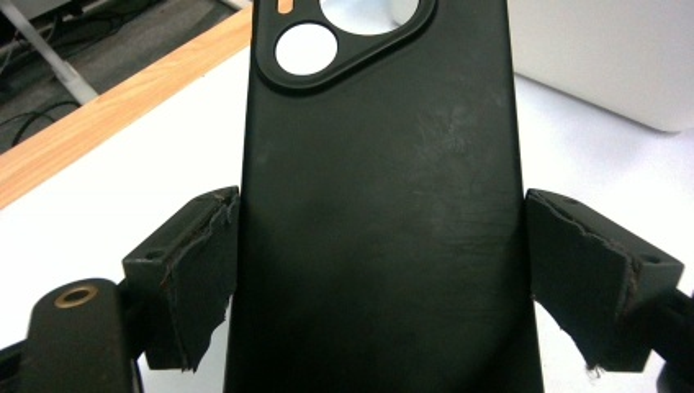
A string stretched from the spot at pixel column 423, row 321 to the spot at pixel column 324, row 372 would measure 24 mm.
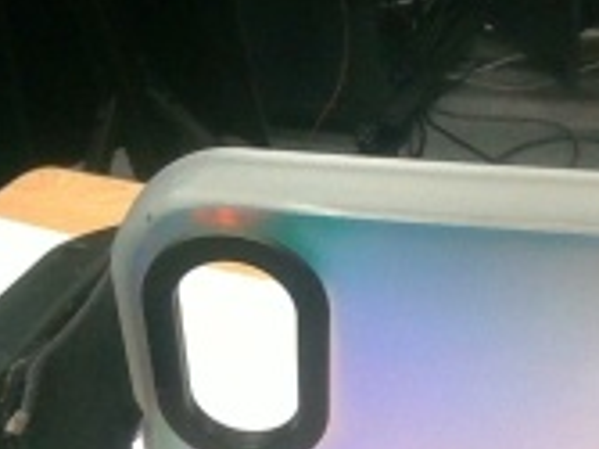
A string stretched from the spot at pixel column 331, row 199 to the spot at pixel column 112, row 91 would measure 1652 mm.
